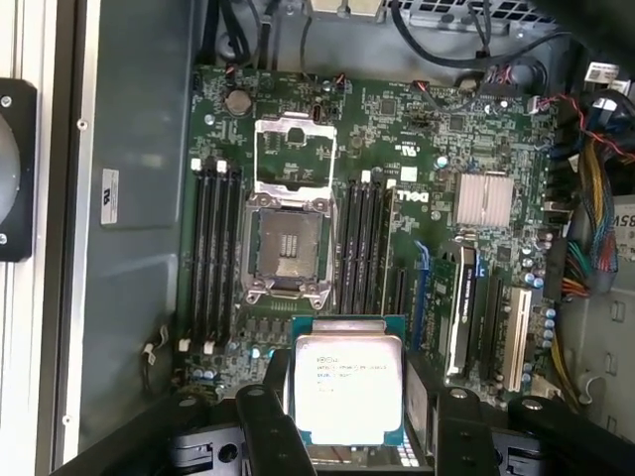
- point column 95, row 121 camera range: 17.7 cm.
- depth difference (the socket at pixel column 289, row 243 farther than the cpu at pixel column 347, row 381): 17.5 cm.
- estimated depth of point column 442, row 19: 33.4 cm.
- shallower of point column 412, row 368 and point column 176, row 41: Point column 412, row 368.
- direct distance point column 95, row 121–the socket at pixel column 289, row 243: 17.7 cm.
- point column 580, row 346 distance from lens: 30.9 cm.
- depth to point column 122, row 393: 25.5 cm.
